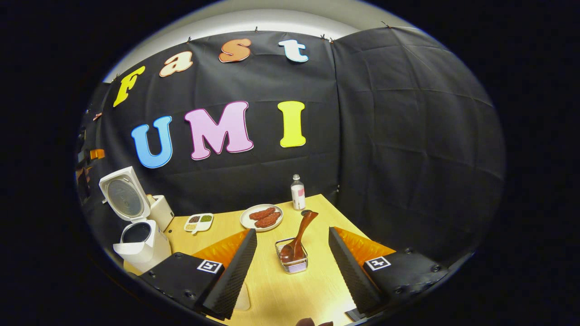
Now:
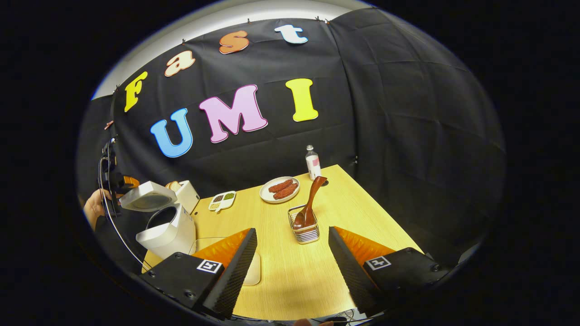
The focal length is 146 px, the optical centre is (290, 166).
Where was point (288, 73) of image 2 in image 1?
[282, 93]
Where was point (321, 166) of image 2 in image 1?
[306, 196]
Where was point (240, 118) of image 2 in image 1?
[226, 137]
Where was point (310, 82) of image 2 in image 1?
[302, 106]
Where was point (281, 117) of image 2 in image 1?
[268, 141]
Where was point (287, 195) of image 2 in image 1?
[270, 224]
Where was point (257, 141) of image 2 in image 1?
[240, 163]
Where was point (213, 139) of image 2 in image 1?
[193, 156]
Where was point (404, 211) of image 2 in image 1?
[385, 237]
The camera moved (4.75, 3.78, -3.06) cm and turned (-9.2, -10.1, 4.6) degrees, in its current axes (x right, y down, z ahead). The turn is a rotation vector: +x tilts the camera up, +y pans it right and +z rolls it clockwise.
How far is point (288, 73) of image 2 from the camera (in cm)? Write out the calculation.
Match in image 1: (282, 93)
Lens distortion: too large to triangulate
Depth ~ 70.3 cm
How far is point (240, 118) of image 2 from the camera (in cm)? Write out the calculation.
Match in image 1: (226, 137)
Lens distortion: too large to triangulate
Depth ~ 74.6 cm
